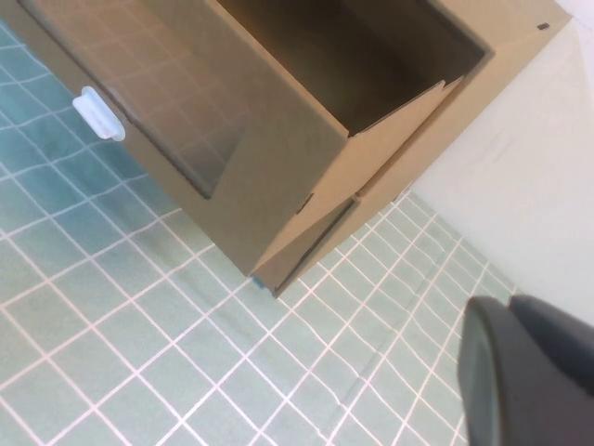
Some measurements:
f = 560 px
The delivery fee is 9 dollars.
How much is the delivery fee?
The delivery fee is 9 dollars.
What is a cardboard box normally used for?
Storing or carrying things
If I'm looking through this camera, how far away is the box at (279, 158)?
10.5 inches
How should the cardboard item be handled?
Grip it gently so the cardboard doesn't crush or bend.
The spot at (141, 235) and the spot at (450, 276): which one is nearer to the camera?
The spot at (141, 235)
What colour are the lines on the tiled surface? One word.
White
